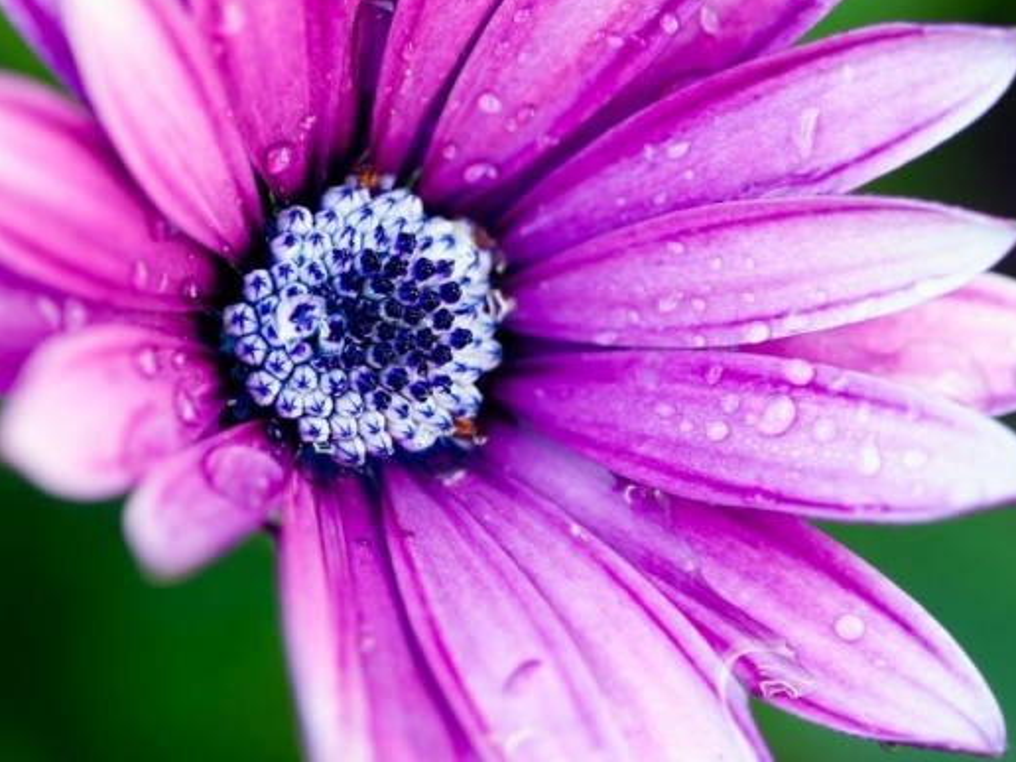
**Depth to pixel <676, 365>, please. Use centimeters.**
13.6

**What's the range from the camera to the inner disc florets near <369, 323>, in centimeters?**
14.6

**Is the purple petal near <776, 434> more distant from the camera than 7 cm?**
yes

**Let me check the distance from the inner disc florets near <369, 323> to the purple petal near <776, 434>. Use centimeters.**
2.2

